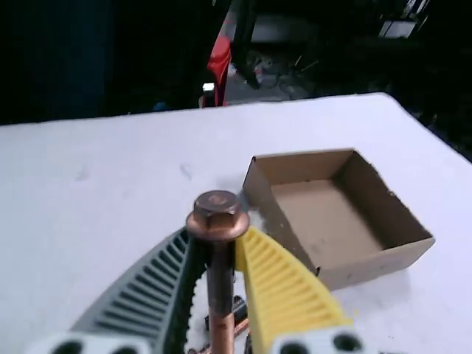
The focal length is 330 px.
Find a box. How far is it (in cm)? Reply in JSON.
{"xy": [325, 203], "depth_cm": 40.7}
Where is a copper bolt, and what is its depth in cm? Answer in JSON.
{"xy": [217, 220], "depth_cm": 11.3}
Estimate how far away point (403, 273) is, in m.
0.358
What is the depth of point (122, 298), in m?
0.090
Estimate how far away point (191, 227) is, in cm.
11.6
